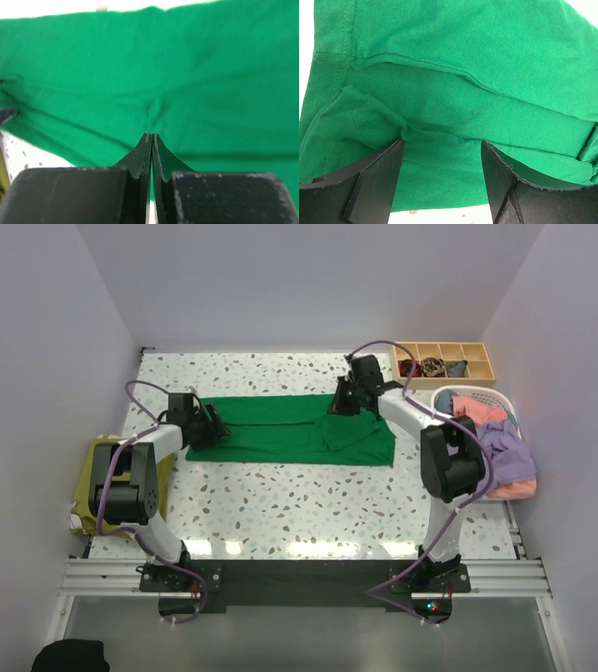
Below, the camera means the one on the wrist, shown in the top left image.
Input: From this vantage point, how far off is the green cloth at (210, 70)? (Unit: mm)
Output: 184 millimetres
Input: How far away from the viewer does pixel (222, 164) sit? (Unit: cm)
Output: 20.0 centimetres
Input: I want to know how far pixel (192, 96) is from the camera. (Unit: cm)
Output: 19.8 centimetres
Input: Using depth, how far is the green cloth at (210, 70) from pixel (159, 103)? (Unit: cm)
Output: 6.6 centimetres
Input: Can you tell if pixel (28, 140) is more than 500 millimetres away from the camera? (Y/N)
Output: N
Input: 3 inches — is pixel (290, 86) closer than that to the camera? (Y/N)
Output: N
